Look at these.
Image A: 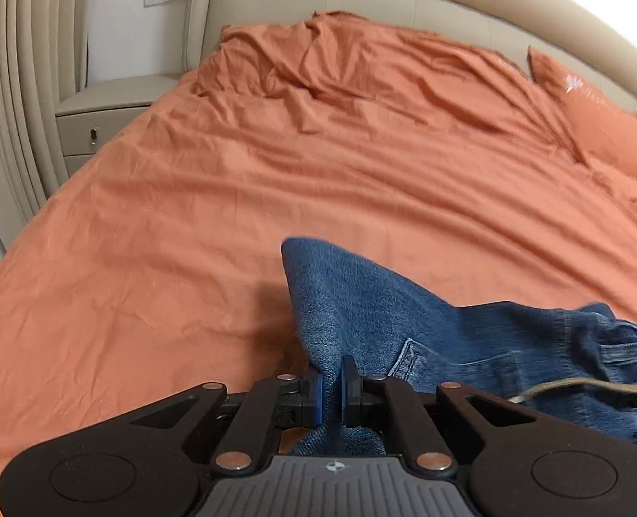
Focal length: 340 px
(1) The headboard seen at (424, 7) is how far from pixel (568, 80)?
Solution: About 0.528 metres, straight-line.
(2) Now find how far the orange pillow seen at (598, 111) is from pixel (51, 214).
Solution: The distance is about 1.395 metres.
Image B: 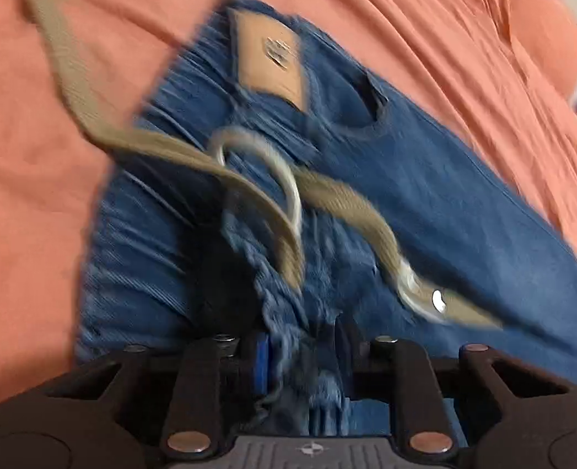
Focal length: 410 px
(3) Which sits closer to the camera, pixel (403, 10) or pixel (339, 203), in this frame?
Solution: Pixel (339, 203) is closer.
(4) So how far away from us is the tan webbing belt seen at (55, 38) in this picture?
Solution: About 0.146 metres.
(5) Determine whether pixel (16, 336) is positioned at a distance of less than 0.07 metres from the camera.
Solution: No.
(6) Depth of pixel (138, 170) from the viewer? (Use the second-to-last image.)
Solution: 0.350 metres or so.
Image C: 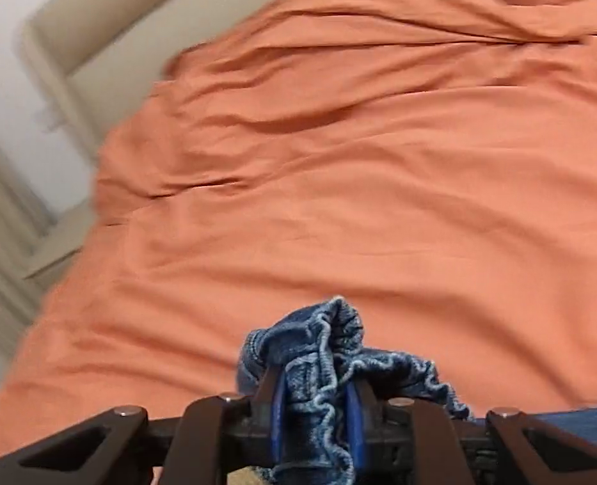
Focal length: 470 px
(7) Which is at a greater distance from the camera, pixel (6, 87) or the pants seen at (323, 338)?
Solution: Pixel (6, 87) is farther.
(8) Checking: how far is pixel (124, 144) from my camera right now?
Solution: I'd say 1.078 metres.
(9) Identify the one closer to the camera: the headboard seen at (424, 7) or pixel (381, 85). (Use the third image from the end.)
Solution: Pixel (381, 85) is closest.
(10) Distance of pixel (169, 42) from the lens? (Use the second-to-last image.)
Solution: Around 0.191 metres.
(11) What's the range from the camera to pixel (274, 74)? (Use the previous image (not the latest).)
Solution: Around 0.222 metres.
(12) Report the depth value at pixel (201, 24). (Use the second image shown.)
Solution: It's roughly 0.211 metres from the lens.
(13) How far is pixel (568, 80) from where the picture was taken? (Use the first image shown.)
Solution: 0.792 metres, roughly.
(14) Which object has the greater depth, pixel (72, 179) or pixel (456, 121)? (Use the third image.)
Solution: It would be pixel (72, 179).
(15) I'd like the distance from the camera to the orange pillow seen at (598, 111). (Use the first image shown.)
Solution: 0.777 metres.
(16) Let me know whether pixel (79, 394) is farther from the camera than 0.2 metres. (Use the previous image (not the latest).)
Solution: No.
